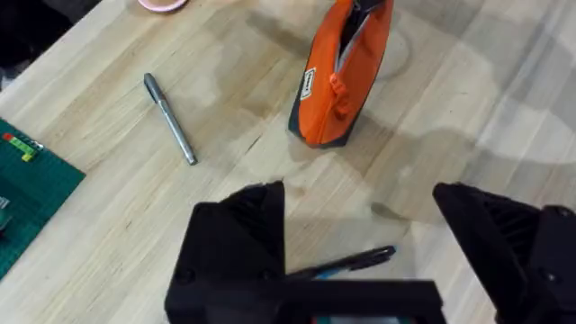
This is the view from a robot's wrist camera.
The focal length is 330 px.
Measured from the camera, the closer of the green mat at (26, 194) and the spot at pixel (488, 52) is the green mat at (26, 194).
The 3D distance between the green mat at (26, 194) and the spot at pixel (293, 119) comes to 334 millimeters.
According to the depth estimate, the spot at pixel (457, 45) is 456 millimeters from the camera.
